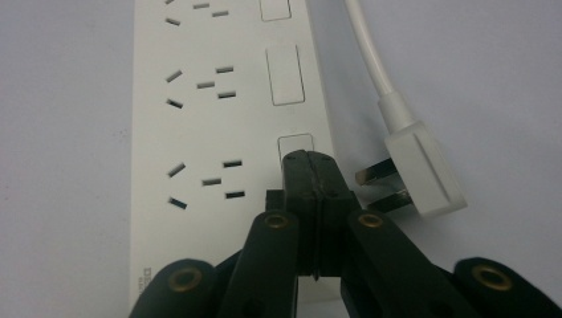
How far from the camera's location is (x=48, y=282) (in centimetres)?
13.3

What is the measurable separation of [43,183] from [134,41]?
0.087 metres

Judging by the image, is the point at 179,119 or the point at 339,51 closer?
the point at 179,119

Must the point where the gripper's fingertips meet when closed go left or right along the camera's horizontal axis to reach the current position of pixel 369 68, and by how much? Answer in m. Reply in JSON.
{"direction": "right", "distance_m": 0.030}

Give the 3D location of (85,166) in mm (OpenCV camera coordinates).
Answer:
(-101, 4, 148)

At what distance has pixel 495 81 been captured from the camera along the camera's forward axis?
0.143 metres

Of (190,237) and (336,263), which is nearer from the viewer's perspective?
(336,263)

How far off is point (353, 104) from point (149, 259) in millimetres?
114

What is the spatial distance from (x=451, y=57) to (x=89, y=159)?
19.5 cm

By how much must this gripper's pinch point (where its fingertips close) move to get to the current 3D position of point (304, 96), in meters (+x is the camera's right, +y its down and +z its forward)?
(0.001, -0.033, 0.009)

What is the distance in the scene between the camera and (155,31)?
0.138m

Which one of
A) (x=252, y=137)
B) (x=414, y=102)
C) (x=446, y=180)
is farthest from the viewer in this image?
(x=414, y=102)

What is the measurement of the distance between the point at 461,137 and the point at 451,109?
15 mm

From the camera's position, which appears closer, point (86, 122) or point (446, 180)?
point (446, 180)

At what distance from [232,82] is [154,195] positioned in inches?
2.26

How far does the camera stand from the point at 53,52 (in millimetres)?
170

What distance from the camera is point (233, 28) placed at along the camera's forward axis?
5.29 inches

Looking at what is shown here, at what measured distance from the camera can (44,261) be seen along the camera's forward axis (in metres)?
0.136

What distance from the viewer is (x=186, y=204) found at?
11.3 centimetres

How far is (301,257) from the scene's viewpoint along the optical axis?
78mm

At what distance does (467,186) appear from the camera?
0.130 meters

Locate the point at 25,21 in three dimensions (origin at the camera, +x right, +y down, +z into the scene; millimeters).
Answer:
(-159, -85, 179)

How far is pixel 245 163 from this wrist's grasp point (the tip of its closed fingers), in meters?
0.023

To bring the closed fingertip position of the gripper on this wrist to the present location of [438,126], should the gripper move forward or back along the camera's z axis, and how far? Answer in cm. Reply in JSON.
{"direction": "forward", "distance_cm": 2.7}

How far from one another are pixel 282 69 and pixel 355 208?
2.91 inches

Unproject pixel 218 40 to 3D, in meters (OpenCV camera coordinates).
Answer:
(-0.029, -0.055, 0.133)

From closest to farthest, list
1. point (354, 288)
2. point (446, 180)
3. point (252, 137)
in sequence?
point (354, 288) < point (446, 180) < point (252, 137)
